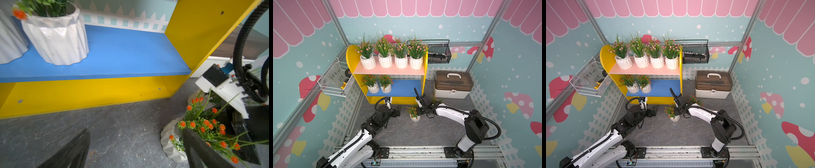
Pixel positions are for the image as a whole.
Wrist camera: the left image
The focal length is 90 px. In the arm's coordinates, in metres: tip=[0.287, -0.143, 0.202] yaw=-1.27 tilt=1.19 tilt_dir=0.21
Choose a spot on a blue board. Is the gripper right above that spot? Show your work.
Blue board: pixel (123, 51)
Spot straight below the gripper: (119, 154)
Gap right in the picture ≈ -0.023 m (measured parallel to the ground, though from here the point appears right of the landing spot)
Gap up in the picture ≈ 0.202 m
Picture right, in the arm's axes = (cos(yaw), sin(yaw)) = (cos(-1.27), sin(-1.27)) = (0.296, -0.955)
Picture up, in the arm's axes = (-sin(yaw), cos(yaw)) = (0.955, 0.296)
Move = gap right × picture right + gap up × picture up = -0.023 × (0.296, -0.955) + 0.202 × (0.955, 0.296) = (0.186, 0.082) m
Target = tip + move = (0.287, -0.143) + (0.186, 0.082) = (0.473, -0.061) m
Distance to move = √(0.186² + 0.082²) = 0.203 m
Lined up (within 0.02 m)? 0.203 ≥ 0.02, so no
